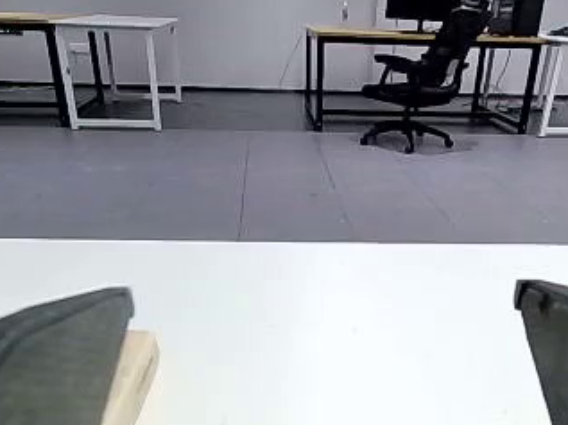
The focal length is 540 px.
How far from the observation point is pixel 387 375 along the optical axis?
291 millimetres

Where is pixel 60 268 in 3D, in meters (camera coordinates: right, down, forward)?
(-0.160, 0.041, 0.412)

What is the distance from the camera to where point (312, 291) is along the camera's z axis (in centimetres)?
37.2

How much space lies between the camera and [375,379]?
28.9cm

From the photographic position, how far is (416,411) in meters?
0.265

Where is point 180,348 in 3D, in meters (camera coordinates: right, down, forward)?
(-0.059, 0.079, 0.319)

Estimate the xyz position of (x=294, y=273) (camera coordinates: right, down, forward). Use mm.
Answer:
(8, 45, 396)

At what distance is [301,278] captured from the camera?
0.387m

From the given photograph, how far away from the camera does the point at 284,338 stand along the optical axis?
1.072ft

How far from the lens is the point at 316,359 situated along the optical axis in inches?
12.06

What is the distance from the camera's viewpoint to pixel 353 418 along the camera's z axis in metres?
0.263

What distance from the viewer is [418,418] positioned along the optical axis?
0.850 ft
